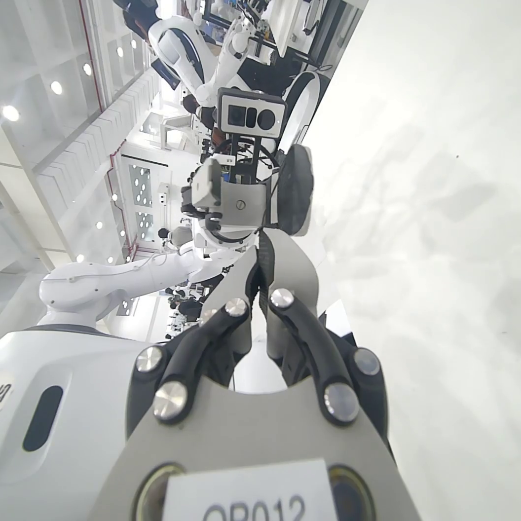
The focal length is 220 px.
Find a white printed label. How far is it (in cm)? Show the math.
Position in the image: (293, 491)
Edges: (167, 490), (330, 490)
Apparent size = 330 − 167 = 163 px
Physical size ≈ 3.3 cm
Distance from the camera = focal length × physical size / apparent size = 220 × 3.3 / 163 = 4.5 cm
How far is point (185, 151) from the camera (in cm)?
487.9
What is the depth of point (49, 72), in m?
3.29
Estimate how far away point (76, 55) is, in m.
3.63
